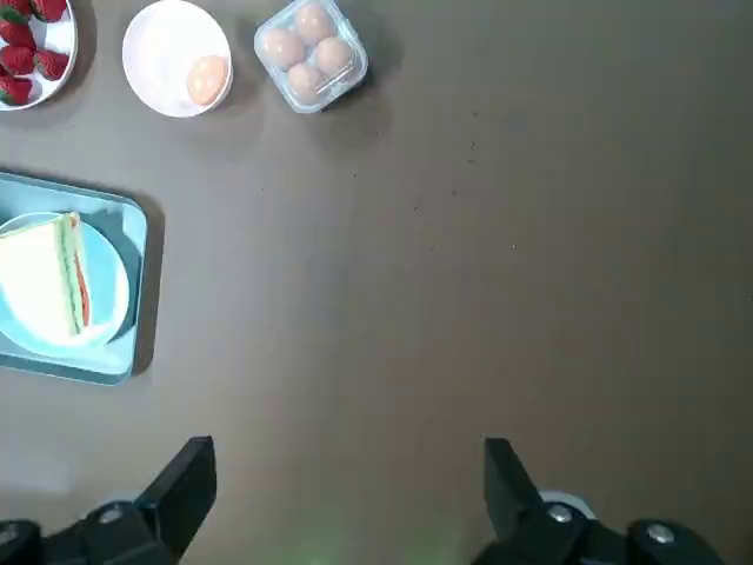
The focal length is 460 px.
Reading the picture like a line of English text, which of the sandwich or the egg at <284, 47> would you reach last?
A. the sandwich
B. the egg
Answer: B
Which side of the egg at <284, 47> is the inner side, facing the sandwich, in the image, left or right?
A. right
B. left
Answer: B
